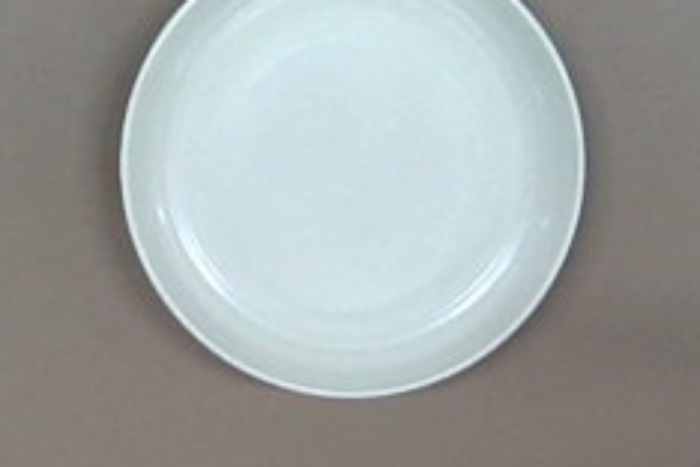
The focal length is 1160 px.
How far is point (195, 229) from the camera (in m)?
0.52
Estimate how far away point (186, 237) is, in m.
0.52
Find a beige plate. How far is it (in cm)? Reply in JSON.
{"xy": [351, 163], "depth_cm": 51.4}
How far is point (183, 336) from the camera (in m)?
0.54
